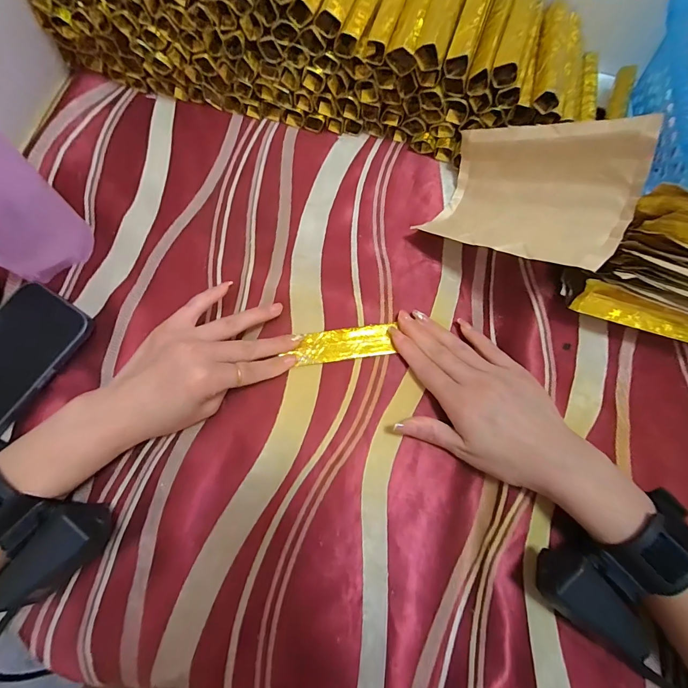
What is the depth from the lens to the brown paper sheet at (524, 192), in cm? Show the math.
Edge pixels: (415, 227), (627, 227)
Actual size parallel to the image plane ≈ 16.8 cm
Apparent size = 627 - 415 = 212 px
Focal length ≈ 370 px
Depth = focal length * actual size / apparent size = 370 * 16.8 / 212 = 29.3 cm
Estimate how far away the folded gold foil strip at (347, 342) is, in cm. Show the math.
Edge pixels: (286, 353), (391, 339)
Actual size parallel to the image plane ≈ 9.0 cm
Apparent size = sqrt((391 - 286)^2 + (353 - 339)^2) = 106 px
Depth = focal length * actual size / apparent size = 370 * 9.0 / 106 = 31.4 cm
